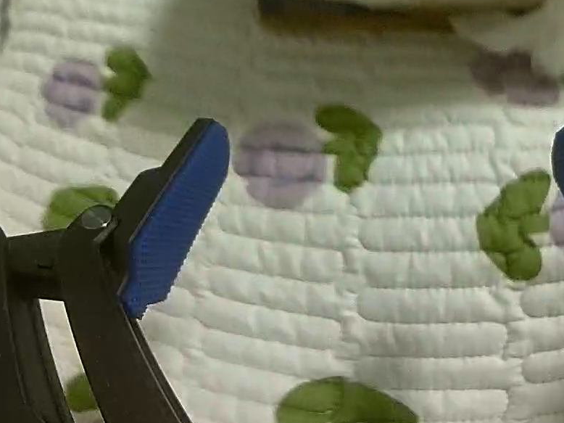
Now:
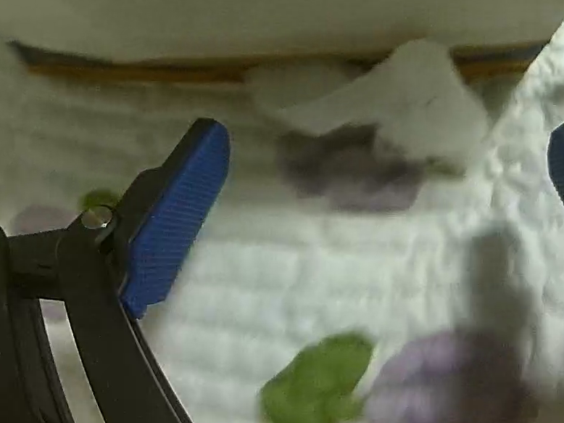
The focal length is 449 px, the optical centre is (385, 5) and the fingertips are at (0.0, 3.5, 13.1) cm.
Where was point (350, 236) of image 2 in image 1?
[522, 118]
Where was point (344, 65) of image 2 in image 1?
[509, 12]
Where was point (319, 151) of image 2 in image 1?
[497, 68]
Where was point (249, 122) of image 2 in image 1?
[444, 53]
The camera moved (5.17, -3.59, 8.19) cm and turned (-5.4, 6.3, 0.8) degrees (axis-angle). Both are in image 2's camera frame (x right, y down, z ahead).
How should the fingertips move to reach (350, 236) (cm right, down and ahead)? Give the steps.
Same point in image 1: (522, 118)
Lens distortion: too large to triangulate
Estimated depth ≈ 11.8 cm
Right of the camera ≈ -1.0 cm
Down from the camera ≈ 6.7 cm
Offset = (right, down, depth) - fingertips = (-1.0, 6.7, 11.8) - (0.0, 3.5, 13.1) = (-1.0, 3.2, -1.3) cm
Between the fingers? no
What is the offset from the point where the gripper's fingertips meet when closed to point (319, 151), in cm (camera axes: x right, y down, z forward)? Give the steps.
Same point in image 1: (497, 68)
Lens distortion: small
Corrected for the turn = (497, 68) rotated by (5.4, -6.3, -0.8) degrees = (446, 23)
Parallax in y = 23 - 151 = -128 px
Pixels from centre = 23 - 5 = 18 px
Depth = (focal length * move down - pixels from centre * move ahead) / parallax = (449 * (-3.59) - 18 * 8.19) / (-128) = (-1611.91 - 147.42) / (-128) = -1759.33 / (-128) = 13.7 cm
Right of the camera ≈ -2.1 cm
Down from the camera ≈ 4.7 cm
Offset = (right, down, depth) - fingertips = (-2.1, 4.7, 13.7) - (0.0, 3.5, 13.1) = (-2.1, 1.2, 0.6) cm
Between the fingers? maybe
